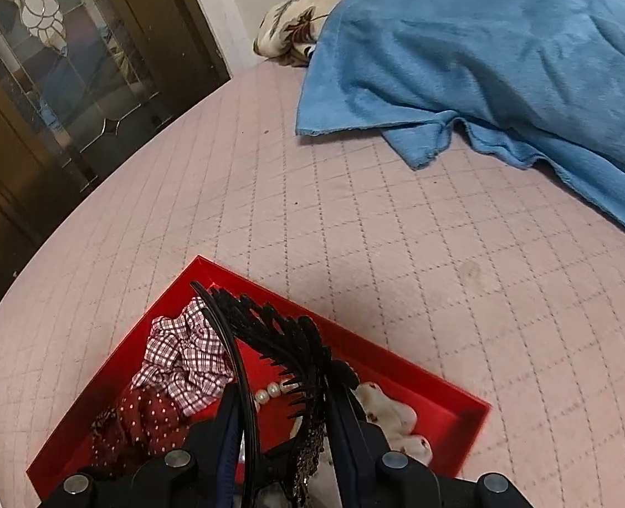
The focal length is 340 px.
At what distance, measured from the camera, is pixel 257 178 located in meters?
0.381

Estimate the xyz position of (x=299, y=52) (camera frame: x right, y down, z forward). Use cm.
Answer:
(-1.4, -35.6, 52.2)

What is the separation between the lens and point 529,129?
1.038 feet

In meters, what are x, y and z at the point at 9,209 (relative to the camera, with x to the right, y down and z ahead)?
(-0.738, -0.148, 0.592)

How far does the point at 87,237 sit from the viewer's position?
1.317ft

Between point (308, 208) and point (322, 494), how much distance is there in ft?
0.836

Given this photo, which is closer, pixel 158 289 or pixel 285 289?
pixel 285 289

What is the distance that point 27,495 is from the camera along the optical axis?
169mm

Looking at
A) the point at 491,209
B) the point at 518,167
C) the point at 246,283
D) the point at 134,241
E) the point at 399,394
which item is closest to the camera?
the point at 399,394

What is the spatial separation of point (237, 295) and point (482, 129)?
13.33 inches

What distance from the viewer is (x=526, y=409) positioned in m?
0.174

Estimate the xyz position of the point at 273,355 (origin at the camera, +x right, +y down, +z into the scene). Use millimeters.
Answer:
(-15, 38, 123)

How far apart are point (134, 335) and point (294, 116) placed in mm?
357

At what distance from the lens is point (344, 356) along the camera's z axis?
21.8 centimetres

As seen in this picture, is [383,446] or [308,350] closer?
[383,446]

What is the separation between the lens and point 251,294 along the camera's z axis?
0.790 feet

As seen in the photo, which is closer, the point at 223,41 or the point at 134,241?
the point at 134,241

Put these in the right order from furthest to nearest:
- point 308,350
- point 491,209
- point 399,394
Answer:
point 491,209, point 399,394, point 308,350

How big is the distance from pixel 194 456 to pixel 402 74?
42.5 centimetres

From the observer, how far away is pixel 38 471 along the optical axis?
0.159m

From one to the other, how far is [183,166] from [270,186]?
0.537 feet

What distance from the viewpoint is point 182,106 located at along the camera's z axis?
91.8cm

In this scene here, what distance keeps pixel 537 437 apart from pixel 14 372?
1.700 ft
